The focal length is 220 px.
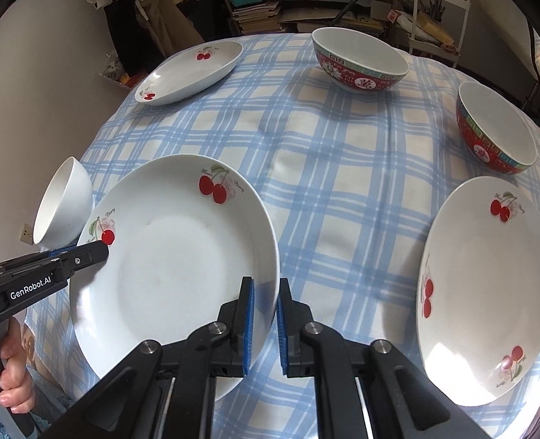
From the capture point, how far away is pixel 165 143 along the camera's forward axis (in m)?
0.23

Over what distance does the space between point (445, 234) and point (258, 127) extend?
0.19 m

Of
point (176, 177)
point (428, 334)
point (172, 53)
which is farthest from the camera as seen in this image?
point (172, 53)

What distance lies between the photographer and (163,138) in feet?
0.78

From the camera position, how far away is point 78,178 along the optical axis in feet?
0.67

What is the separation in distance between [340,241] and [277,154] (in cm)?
9.2

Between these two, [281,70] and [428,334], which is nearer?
[428,334]

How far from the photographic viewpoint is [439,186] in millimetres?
152

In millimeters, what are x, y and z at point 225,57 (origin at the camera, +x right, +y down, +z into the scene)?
(-73, -277, 306)

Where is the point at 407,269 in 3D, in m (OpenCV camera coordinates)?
(0.101, 0.036, 0.140)

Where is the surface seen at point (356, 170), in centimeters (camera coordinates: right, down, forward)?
(7.2, -4.1, 17.4)

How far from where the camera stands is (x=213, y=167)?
0.495 ft

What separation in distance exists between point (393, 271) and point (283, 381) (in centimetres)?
11.2

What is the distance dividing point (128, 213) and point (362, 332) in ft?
0.69

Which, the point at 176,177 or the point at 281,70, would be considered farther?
the point at 281,70

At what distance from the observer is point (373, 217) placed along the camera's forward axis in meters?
0.16

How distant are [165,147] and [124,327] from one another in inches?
7.72

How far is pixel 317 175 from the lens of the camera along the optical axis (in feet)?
0.59

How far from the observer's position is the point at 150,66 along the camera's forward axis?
74.2 cm

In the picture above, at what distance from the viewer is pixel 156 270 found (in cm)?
15.7

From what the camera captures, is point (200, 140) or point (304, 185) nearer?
point (304, 185)

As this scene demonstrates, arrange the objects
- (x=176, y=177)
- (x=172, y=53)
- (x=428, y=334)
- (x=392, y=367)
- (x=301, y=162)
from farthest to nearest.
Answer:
(x=172, y=53) → (x=301, y=162) → (x=176, y=177) → (x=428, y=334) → (x=392, y=367)

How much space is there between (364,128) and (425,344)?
7.33 inches
